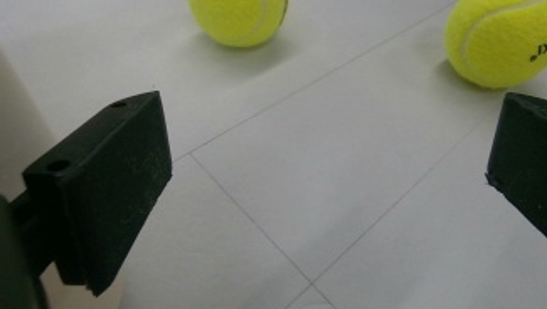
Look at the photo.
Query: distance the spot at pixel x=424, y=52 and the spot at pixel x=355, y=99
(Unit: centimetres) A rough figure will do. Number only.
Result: 8
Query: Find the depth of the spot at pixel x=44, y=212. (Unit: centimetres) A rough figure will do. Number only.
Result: 7
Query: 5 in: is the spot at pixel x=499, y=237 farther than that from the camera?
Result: yes
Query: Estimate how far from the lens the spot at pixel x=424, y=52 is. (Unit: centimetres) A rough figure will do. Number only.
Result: 26
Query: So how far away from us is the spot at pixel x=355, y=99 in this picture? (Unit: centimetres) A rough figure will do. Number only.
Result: 22
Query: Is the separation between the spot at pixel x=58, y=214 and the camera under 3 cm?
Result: no
